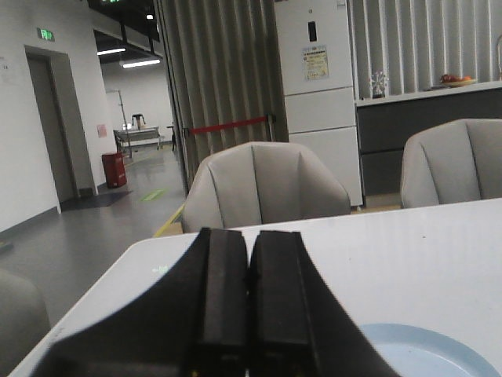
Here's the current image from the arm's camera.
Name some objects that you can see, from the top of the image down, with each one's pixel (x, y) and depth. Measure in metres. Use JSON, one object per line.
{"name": "beige upholstered chair", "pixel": [460, 160], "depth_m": 1.070}
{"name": "beige upholstered chair", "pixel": [251, 183], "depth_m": 1.199}
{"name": "beige upholstered chair", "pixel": [23, 317], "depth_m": 0.682}
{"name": "light blue plate", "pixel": [412, 351], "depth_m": 0.424}

